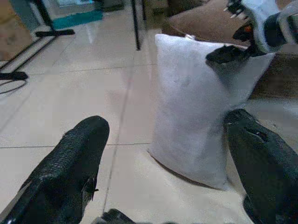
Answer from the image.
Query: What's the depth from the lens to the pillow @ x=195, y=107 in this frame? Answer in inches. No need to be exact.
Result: 17 inches
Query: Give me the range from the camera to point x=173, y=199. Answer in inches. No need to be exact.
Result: 22 inches
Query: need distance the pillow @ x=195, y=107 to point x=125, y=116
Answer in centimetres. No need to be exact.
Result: 44 centimetres
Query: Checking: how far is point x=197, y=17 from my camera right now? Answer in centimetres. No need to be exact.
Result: 52 centimetres
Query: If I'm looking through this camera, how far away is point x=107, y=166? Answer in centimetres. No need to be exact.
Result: 67 centimetres
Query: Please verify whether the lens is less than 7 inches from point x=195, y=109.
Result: No
